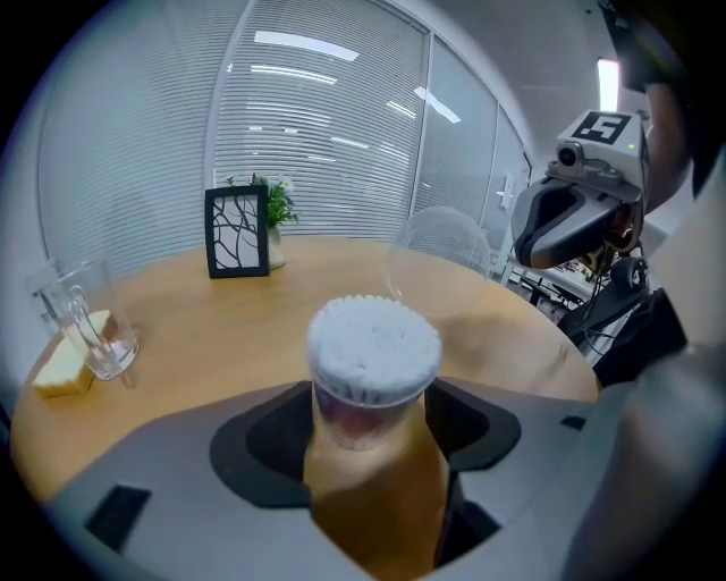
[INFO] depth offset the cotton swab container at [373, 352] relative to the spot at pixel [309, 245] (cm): -45.8
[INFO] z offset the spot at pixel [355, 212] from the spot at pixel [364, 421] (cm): 80.6
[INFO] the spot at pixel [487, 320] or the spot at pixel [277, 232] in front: spot at pixel [487, 320]
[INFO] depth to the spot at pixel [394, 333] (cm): 7.8
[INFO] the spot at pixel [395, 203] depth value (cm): 96.7
